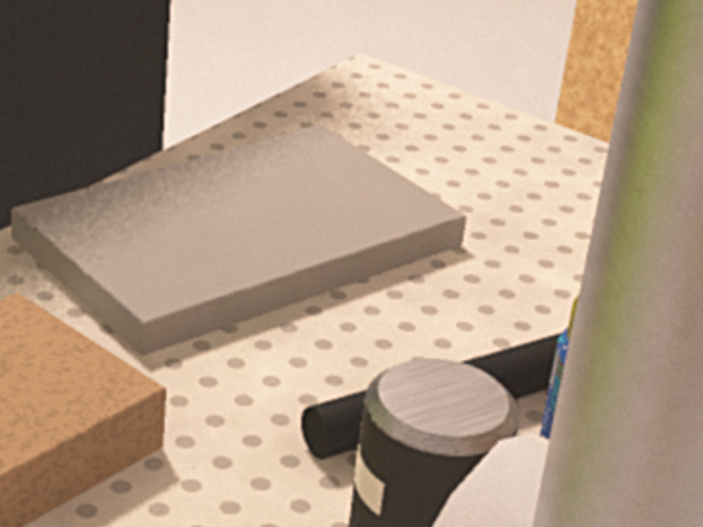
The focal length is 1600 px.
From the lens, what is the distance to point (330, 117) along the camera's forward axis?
1.044 m

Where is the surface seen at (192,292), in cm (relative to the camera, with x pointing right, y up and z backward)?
(-8.0, -1.5, -80.8)

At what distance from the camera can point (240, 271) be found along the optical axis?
0.830m

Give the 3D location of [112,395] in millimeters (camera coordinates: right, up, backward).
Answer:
(-105, -58, -703)

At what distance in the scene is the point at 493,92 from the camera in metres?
2.866

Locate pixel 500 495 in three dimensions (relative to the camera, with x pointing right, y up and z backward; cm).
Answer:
(3.1, -4.9, -34.6)

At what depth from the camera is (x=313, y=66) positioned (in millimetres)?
2889

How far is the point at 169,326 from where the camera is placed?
793mm

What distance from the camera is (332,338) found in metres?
0.823

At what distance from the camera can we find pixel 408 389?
1.831 ft

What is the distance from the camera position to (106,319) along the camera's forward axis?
2.653 feet

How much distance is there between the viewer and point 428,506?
54.9cm
